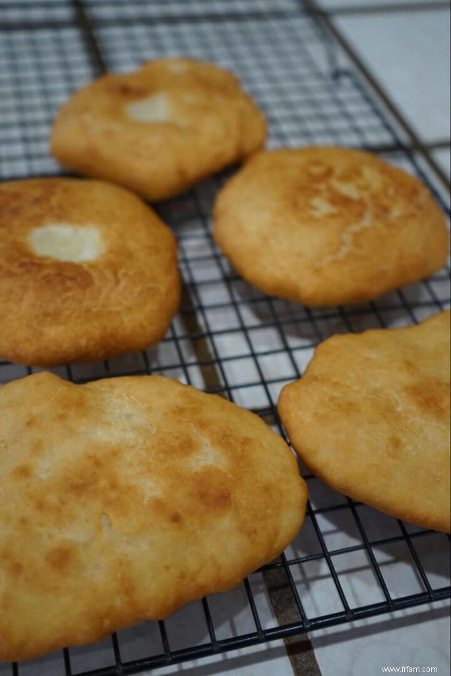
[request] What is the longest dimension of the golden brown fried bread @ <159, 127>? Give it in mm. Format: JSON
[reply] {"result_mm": 110}
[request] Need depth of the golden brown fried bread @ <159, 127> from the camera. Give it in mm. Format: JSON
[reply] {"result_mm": 472}
